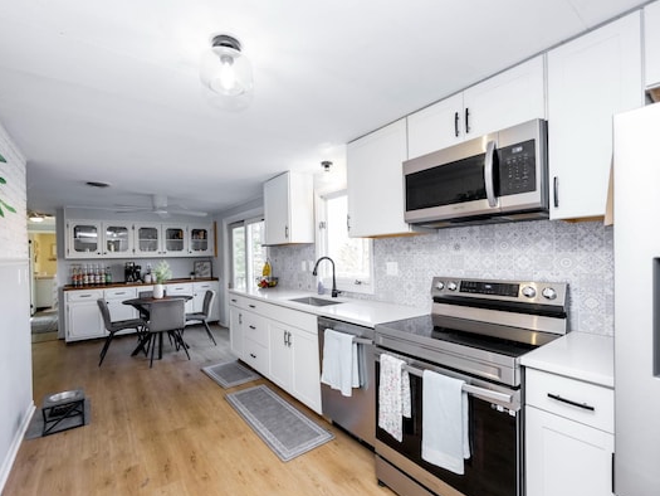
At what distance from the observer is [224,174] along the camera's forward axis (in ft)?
11.6

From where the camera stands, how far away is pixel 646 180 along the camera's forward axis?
0.90 meters

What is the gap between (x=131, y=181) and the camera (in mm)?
3775

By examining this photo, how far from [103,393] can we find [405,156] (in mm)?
3512

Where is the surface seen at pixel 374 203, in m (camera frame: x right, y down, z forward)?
(0.32, -0.32, 2.44)

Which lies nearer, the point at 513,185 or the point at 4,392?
the point at 513,185

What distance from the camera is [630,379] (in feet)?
3.02

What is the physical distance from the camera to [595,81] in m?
1.43

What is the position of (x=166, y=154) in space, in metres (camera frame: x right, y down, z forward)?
(-1.43, -0.81, 2.84)

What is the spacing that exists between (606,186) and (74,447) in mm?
3456

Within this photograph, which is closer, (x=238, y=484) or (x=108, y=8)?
(x=108, y=8)

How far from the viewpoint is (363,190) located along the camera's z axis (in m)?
2.53

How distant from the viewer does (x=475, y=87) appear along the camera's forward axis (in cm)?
184

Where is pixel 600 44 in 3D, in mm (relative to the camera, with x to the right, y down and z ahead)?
(1099, -826, 1412)

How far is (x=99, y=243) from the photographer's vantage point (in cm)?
554

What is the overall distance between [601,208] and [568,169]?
0.70ft

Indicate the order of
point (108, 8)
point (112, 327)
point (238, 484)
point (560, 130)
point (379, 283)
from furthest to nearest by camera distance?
1. point (112, 327)
2. point (379, 283)
3. point (238, 484)
4. point (560, 130)
5. point (108, 8)

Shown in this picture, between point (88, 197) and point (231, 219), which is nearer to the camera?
point (88, 197)

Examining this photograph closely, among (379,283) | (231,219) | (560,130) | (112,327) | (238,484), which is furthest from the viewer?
(231,219)

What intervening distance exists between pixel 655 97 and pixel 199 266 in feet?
21.7

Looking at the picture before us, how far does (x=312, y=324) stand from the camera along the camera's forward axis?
255cm

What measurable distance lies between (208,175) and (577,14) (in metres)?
3.22

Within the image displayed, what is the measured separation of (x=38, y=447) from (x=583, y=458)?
3.18 meters
